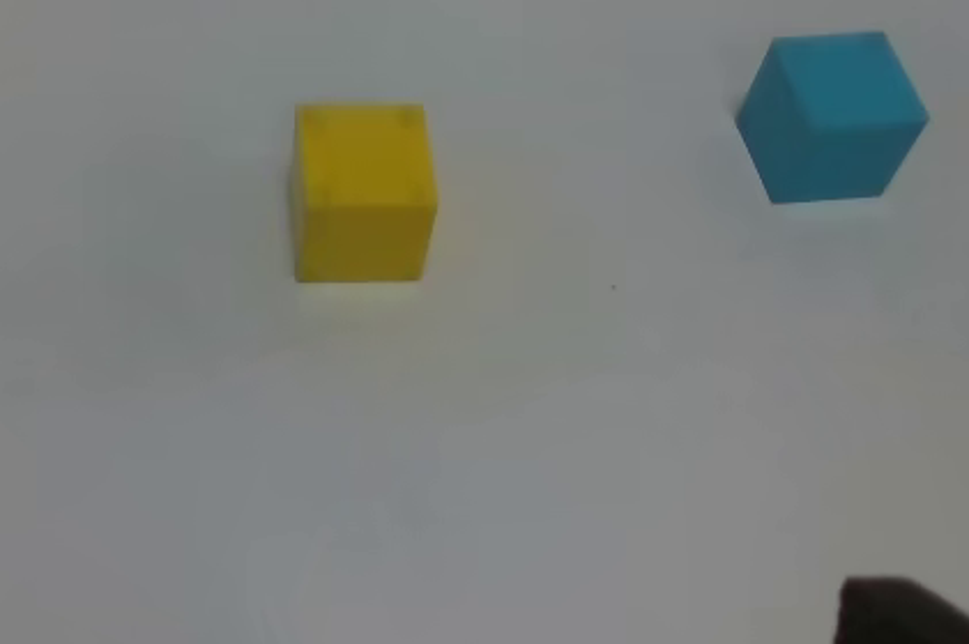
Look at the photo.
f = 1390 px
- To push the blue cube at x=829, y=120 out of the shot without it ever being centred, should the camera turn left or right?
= left
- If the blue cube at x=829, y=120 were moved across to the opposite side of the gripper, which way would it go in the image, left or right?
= left
